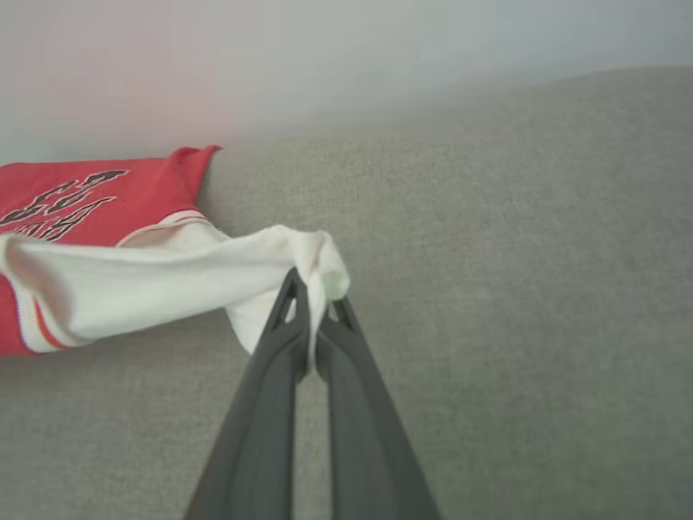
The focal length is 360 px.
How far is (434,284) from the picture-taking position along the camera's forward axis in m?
0.184

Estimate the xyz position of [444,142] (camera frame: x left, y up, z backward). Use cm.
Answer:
(-6.4, 7.8, -24.0)

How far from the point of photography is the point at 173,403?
170 millimetres

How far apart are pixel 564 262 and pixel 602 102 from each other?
0.448 feet

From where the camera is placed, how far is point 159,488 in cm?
15.2

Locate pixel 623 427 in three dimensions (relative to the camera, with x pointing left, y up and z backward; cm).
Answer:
(-10.8, -6.5, -14.4)

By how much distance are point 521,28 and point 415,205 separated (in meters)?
0.279

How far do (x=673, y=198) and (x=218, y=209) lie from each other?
26.4 centimetres

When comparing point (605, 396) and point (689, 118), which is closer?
point (605, 396)

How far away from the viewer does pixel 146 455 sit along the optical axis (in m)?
0.160

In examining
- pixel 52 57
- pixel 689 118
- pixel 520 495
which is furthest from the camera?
pixel 52 57

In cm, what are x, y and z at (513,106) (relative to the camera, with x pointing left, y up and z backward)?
(-11.5, 10.6, -25.2)

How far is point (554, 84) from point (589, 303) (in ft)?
0.610

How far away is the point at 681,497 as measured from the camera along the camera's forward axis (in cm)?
13.1

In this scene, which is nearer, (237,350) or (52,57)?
(237,350)

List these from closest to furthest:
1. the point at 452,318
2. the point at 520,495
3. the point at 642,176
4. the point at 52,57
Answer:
the point at 520,495
the point at 452,318
the point at 642,176
the point at 52,57

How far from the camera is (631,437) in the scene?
0.468 feet

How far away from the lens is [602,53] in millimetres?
385

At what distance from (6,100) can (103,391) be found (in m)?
0.410

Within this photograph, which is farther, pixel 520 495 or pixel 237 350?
pixel 237 350

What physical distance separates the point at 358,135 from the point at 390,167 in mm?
46

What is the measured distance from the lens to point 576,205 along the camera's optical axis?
0.199 metres

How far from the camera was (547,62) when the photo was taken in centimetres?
39.0
